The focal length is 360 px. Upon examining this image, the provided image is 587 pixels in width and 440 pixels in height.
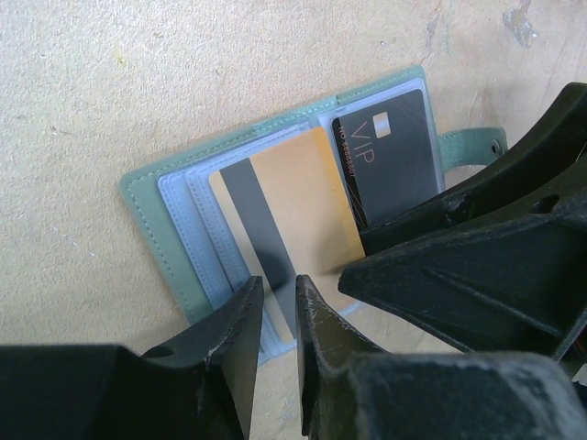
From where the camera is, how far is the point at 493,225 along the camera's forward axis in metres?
0.121

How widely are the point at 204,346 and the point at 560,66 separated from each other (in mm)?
313

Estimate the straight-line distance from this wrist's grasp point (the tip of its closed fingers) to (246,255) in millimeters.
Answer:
18

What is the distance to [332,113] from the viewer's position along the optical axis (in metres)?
0.162

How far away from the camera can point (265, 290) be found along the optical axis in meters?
0.154

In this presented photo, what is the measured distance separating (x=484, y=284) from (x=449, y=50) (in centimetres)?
14.4

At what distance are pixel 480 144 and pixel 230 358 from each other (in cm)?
19.9

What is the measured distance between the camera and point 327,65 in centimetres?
16.8

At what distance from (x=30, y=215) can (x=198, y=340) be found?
0.086 metres

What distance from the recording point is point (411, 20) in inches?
7.40

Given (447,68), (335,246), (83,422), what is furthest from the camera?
(447,68)

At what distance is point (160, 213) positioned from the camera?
5.42 inches

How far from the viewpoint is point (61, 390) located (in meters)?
0.030

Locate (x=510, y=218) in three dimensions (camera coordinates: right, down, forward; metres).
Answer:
(0.071, -0.001, 0.119)

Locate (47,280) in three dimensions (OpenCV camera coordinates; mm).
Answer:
(-89, 21, 126)

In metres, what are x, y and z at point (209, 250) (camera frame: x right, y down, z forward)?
(-0.036, 0.011, 0.144)

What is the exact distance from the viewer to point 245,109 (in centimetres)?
15.2

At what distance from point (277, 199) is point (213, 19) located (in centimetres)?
7.6

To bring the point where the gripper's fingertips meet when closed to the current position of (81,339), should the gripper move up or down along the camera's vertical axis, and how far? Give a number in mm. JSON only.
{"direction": "down", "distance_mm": 19}

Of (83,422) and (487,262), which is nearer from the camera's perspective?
(83,422)

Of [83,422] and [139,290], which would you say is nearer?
[83,422]

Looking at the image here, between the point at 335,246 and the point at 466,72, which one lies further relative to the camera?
the point at 466,72

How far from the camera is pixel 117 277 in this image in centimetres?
13.7

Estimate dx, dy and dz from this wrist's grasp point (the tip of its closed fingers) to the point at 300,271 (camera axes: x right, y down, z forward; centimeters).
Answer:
(0.9, -0.3, 1.2)

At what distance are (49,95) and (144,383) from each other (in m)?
0.121

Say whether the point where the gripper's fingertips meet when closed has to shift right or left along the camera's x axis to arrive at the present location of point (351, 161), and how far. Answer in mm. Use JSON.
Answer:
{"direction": "right", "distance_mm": 34}

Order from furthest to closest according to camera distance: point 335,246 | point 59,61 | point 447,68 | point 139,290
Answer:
point 447,68 > point 335,246 > point 139,290 > point 59,61
